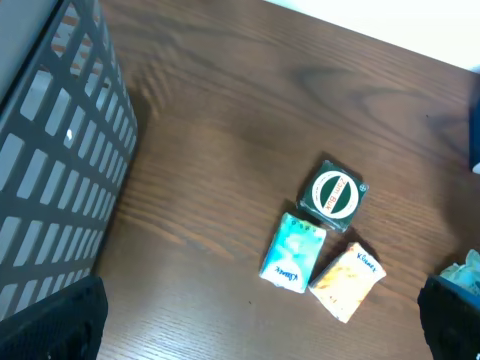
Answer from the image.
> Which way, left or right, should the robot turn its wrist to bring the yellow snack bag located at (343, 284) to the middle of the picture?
right
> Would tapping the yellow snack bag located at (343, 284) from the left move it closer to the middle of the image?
no
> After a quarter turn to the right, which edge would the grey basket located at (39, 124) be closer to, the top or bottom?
top
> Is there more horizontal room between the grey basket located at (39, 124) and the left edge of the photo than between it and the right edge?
no
